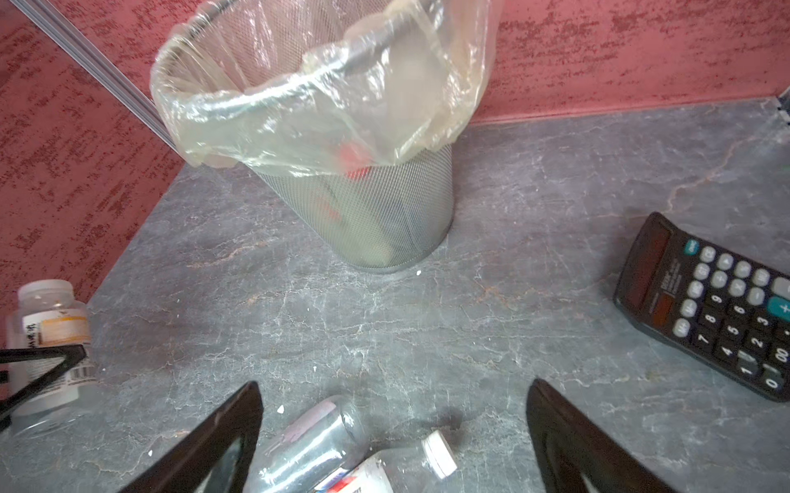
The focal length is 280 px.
Holding the gripper in place, does the calculator located at (703, 298) have to shift left to align with it horizontally? (yes/no)

yes

From the viewpoint of the camera, is the bottle located at (412, 469) to the right or left of the calculator located at (703, 298)?

left

Which way does the bottle located at (412, 469) have to go in the picture to reach the calculator located at (703, 298)? Up or down?

up

